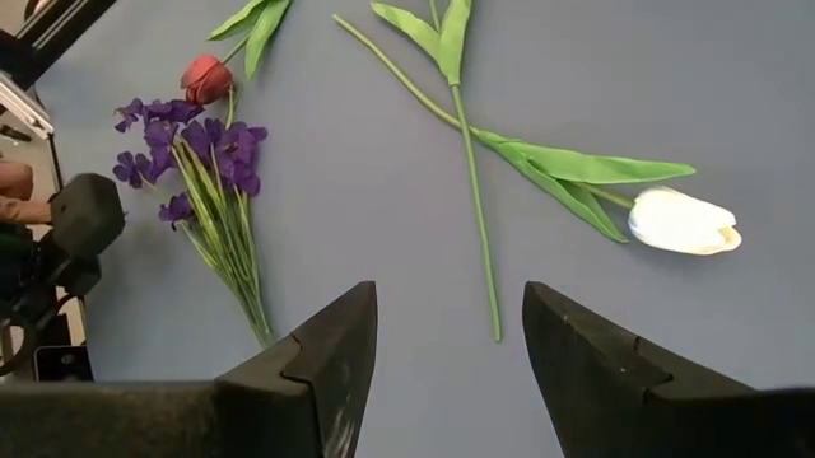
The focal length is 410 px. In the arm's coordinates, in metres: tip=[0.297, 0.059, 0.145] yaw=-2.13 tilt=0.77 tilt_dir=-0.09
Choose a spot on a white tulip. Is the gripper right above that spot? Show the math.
White tulip: at (684, 220)
Where the gripper would land: (535, 334)
Offset right in the image ≈ 0.076 m
Offset up in the image ≈ 0.048 m
Image right, in the arm's axes = (cos(yaw), sin(yaw)) = (cos(-2.13), sin(-2.13)) = (-0.531, -0.848)
Image up, in the arm's axes = (-sin(yaw), cos(yaw)) = (0.848, -0.531)
Move = offset right × image right + offset up × image up = 0.076 × (-0.531, -0.848) + 0.048 × (0.848, -0.531) = (0.000, -0.090) m
New position = tip + move = (0.297, 0.059) + (0.000, -0.090) = (0.297, -0.031) m
Length of the move = √(0.000² + (-0.090)²) = 0.090 m
Lined up (within 0.02 m)? 0.090 ≥ 0.02, so no
